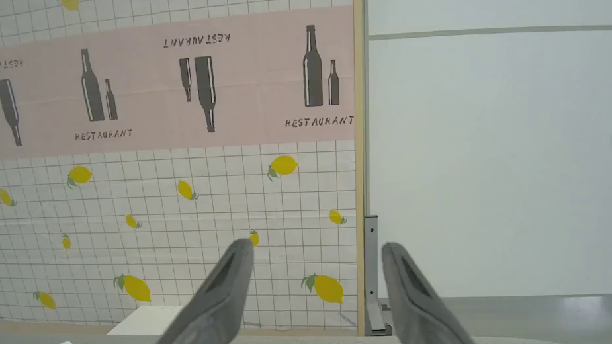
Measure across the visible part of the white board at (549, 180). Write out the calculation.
Actual size ~ 80.6 cm
Edge pixels: (547, 33), (551, 294)
Size in pixels = sqrt((551 - 547)**2 + (294 - 33)**2) = 261 px
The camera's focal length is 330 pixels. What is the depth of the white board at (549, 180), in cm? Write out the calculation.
Depth = focal length * actual size / size in pixels = 330 * 80.6 / 261 = 101.9 cm
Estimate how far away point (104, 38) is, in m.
0.838
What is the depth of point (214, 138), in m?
0.875
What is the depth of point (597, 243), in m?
1.005
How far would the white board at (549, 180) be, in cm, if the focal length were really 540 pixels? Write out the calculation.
Depth = focal length * actual size / size in pixels = 540 * 80.6 / 261 = 166.8 cm
